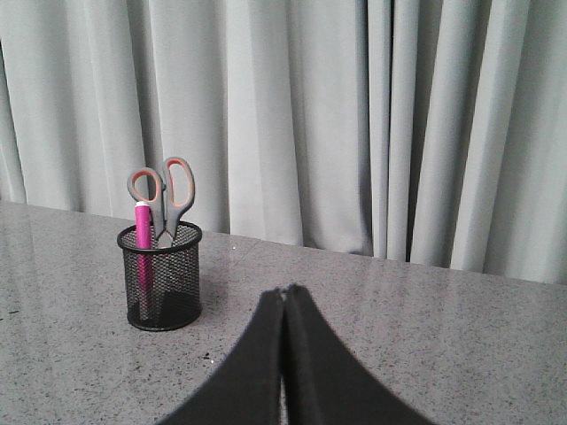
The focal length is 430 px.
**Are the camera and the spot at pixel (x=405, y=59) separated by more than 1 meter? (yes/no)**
No

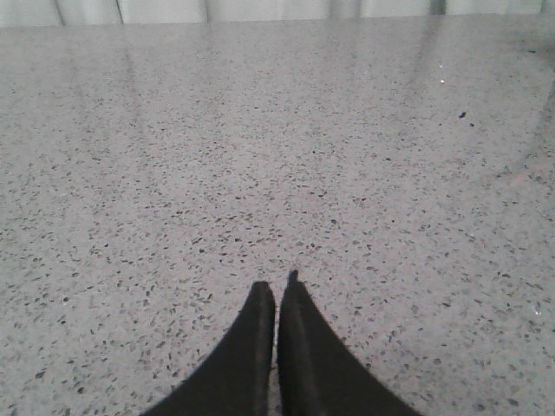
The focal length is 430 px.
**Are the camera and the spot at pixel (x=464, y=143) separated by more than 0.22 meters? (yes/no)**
Yes

